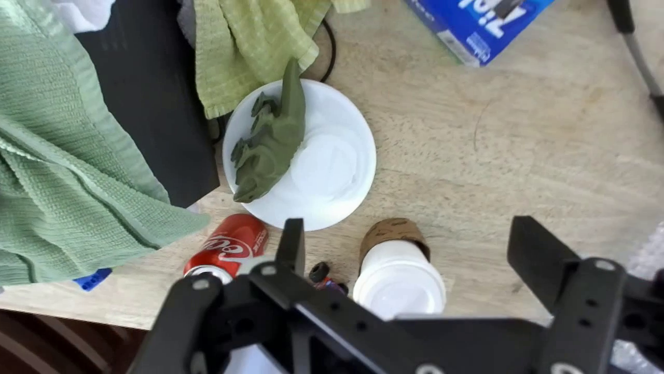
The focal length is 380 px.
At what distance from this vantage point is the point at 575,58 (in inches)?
15.69

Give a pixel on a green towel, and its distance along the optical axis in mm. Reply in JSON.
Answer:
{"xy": [104, 208], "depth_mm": 243}

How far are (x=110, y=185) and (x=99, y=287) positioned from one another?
373 mm

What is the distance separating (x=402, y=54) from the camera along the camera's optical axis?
1.319 feet

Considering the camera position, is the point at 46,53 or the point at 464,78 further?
the point at 464,78

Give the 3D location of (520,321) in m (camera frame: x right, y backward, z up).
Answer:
(0.047, -0.095, -0.033)

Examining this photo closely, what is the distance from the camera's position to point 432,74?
0.408 meters

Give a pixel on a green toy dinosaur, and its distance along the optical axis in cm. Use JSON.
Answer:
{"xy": [275, 140], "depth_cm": 39.1}

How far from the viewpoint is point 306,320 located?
3.51 inches

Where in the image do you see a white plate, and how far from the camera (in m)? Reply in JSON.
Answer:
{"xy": [337, 177], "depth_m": 0.418}

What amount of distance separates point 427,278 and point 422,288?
0.011 m

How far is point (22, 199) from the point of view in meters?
0.241

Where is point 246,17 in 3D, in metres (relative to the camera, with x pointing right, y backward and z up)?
(-0.083, -0.359, 0.162)

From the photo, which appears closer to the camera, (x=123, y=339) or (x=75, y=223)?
(x=75, y=223)

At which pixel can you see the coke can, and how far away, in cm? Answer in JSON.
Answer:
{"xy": [228, 244], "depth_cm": 40.1}

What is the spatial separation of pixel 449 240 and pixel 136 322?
45.4cm

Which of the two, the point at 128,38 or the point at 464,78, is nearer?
the point at 128,38

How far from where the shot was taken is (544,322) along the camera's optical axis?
1.694 feet

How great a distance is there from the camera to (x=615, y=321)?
0.086m

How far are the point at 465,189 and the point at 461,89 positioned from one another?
11.8 cm

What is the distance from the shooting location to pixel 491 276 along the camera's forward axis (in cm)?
49.7
